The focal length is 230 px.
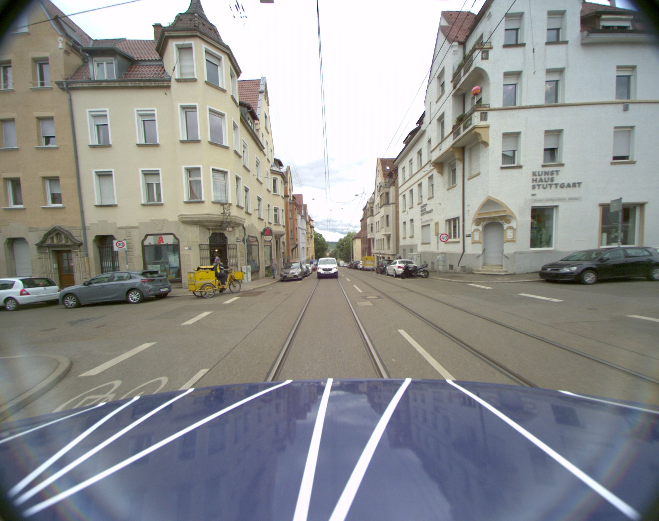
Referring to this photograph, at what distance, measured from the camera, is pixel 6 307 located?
9.66 meters

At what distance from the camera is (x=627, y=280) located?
9320 mm

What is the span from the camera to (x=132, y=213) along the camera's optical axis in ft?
42.7

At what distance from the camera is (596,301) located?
7.18 metres

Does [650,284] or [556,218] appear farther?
[556,218]

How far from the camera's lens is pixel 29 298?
32.6ft

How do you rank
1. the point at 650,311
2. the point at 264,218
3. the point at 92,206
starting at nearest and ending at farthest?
1. the point at 650,311
2. the point at 92,206
3. the point at 264,218

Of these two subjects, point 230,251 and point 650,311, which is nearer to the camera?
point 650,311

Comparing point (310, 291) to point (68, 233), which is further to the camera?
point (68, 233)

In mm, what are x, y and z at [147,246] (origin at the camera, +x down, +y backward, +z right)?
(-928, -13205, -10464)

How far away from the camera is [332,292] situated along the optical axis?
11.7m

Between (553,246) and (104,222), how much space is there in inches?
1003

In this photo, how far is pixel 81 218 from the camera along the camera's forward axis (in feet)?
42.4

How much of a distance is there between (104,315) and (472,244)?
727 inches

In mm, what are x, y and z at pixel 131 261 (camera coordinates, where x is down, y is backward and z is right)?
(-75, -13215, -11371)

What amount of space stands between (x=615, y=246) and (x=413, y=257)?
12.8 m

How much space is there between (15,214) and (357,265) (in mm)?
38574

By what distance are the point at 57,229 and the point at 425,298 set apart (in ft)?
64.7

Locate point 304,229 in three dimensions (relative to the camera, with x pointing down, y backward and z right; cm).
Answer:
(-764, -5321, -592)

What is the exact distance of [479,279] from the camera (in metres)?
13.2

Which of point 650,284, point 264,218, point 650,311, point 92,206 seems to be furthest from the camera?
point 264,218

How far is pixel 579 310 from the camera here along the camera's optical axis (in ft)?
21.5

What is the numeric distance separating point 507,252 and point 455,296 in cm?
671
